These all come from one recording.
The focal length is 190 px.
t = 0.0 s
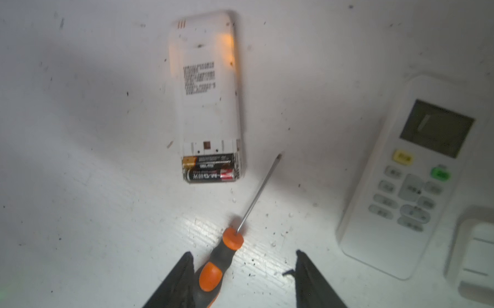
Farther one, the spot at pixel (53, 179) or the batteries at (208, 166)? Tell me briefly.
The spot at pixel (53, 179) is the farther one.
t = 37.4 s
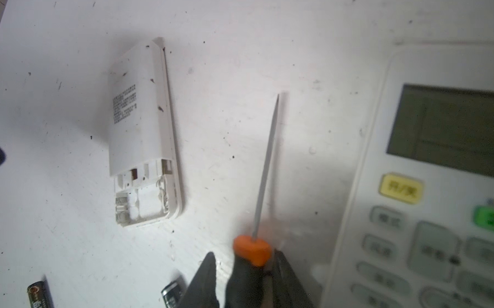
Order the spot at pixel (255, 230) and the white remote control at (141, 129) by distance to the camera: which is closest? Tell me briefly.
It's the spot at pixel (255, 230).
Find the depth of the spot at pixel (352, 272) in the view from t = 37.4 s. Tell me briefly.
The depth is 7.2 cm.
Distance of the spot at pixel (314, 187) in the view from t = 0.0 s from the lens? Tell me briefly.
Estimated at 15.2 cm.
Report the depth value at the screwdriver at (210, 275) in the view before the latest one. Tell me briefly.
Its depth is about 14.7 cm.
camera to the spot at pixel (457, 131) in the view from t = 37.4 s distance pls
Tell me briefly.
Looks like 6.5 cm.
